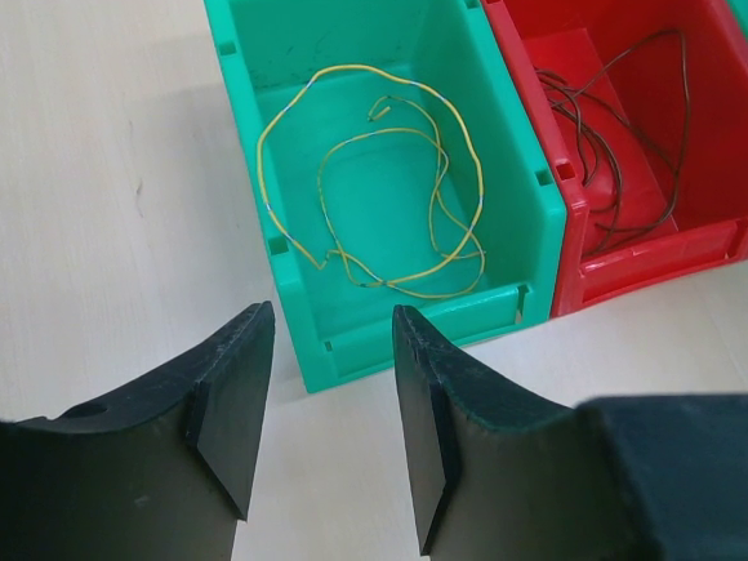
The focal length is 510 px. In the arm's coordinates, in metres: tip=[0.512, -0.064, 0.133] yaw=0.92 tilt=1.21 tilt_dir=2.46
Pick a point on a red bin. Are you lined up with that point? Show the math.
Red bin: at (570, 5)
Spot straight below the gripper: (327, 348)
Gap right in the picture ≈ 0.141 m
Gap up in the picture ≈ 0.201 m
Picture right, in the arm's axes = (cos(yaw), sin(yaw)) = (cos(0.92), sin(0.92)) = (0.606, 0.796)
Picture up, in the arm's axes = (-sin(yaw), cos(yaw)) = (-0.796, 0.606)
Move = gap right * picture right + gap up * picture up = 0.141 * (0.606, 0.796) + 0.201 * (-0.796, 0.606) = (-0.075, 0.234) m
New position = tip + move = (0.512, -0.064) + (-0.075, 0.234) = (0.437, 0.170) m
Length of the move = sqrt((-0.075)^2 + 0.234^2) = 0.246 m
Lined up (within 0.02 m)? 0.246 >= 0.02, so no
